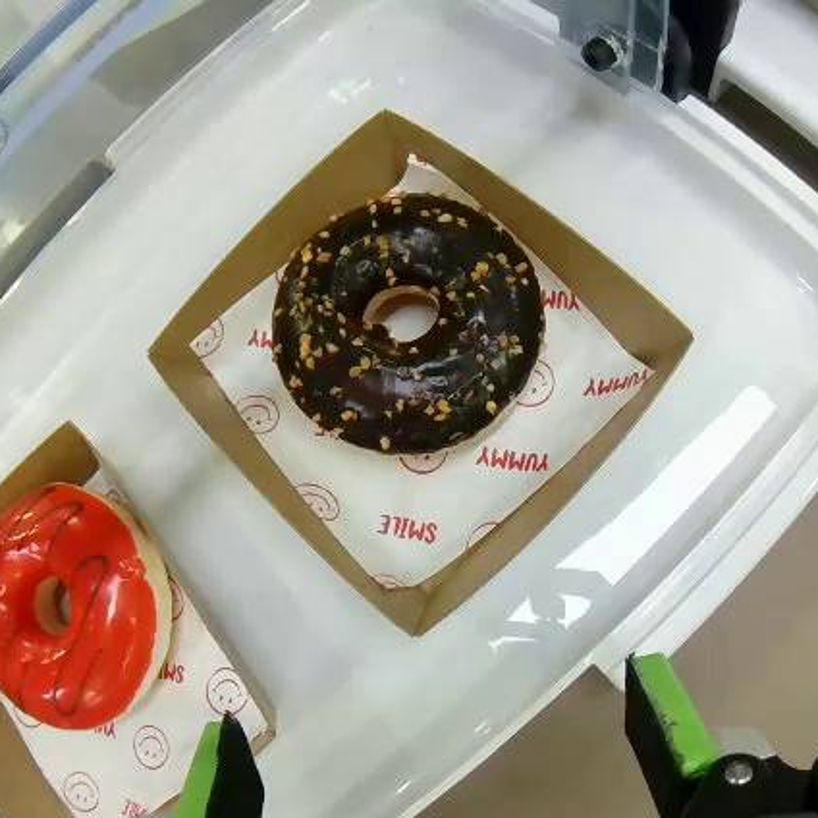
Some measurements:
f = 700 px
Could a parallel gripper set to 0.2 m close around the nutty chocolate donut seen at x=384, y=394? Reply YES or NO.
YES
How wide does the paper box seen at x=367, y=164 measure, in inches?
approximately 5.8 in
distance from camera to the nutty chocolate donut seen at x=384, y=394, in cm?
approximately 21.7 cm
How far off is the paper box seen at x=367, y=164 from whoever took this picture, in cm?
approximately 24.1 cm
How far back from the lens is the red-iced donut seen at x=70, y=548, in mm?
approximately 238 mm
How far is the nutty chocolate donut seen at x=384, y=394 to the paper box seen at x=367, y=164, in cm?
approximately 9.3 cm
